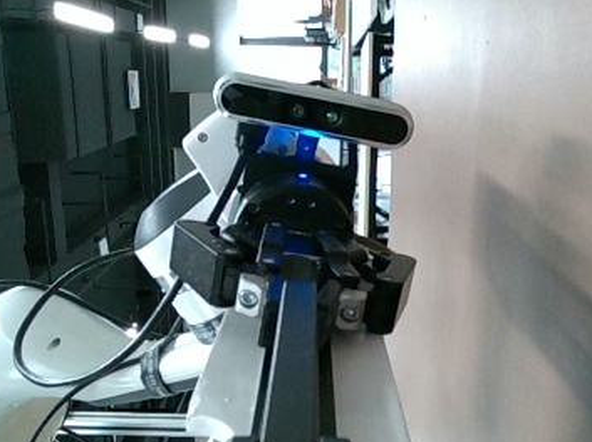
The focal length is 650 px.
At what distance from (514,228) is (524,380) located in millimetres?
114

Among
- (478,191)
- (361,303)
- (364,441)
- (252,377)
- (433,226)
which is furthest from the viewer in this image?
(433,226)

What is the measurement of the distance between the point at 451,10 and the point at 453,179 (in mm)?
197

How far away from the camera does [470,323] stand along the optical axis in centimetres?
63.2

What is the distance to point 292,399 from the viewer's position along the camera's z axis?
172 millimetres

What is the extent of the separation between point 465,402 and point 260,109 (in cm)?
43.6

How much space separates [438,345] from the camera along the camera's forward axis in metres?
0.800

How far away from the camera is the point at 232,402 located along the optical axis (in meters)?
0.221

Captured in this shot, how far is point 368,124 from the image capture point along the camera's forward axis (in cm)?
33.2

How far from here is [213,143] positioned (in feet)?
1.332

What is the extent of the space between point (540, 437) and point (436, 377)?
1.297 feet

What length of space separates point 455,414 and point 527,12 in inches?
16.78

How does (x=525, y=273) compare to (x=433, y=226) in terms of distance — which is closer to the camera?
(x=525, y=273)

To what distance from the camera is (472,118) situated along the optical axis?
0.638 meters

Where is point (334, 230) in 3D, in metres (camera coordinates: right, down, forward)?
(0.019, 0.005, 0.315)

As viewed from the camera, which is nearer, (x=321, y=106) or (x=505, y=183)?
(x=321, y=106)

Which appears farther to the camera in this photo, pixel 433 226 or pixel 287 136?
pixel 433 226

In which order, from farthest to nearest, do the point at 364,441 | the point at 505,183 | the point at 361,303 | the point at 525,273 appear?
the point at 505,183, the point at 525,273, the point at 361,303, the point at 364,441

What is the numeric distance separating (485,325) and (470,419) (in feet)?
0.380

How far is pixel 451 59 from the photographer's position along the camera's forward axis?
74.1cm

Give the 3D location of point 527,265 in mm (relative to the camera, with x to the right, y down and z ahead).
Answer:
(167, 32, 458)

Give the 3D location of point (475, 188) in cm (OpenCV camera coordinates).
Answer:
(17.3, -3.1, 61.7)

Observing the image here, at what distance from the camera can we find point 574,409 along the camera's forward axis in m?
0.364
